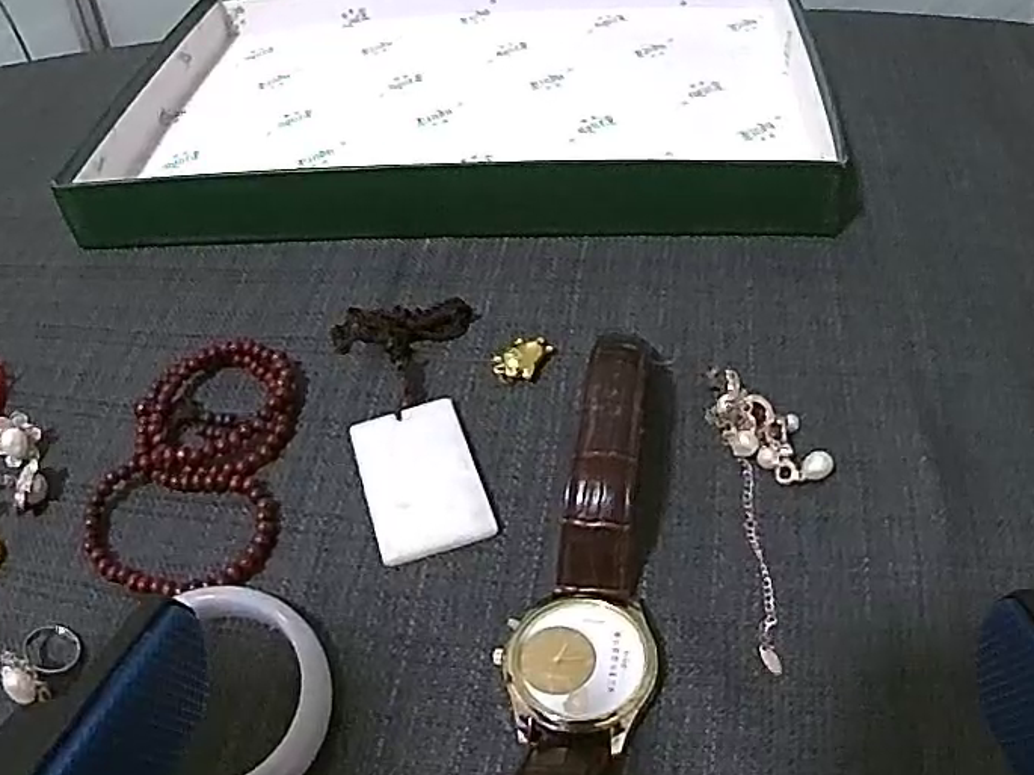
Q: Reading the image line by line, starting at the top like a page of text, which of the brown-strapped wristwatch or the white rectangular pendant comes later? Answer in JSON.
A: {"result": "the brown-strapped wristwatch"}
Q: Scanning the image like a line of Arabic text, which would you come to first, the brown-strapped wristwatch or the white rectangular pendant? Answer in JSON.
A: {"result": "the brown-strapped wristwatch"}
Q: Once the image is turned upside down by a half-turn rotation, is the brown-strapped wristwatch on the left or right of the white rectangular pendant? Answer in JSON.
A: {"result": "left"}
